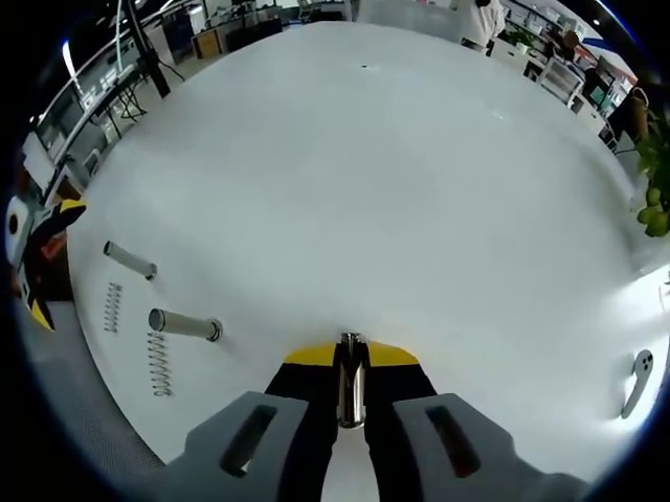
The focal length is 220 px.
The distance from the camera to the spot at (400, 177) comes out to 178 mm.
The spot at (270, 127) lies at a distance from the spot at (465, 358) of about 282 mm.
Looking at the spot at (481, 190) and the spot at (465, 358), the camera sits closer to the spot at (465, 358).
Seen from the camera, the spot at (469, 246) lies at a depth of 151 mm.
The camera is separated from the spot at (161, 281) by 143 mm.
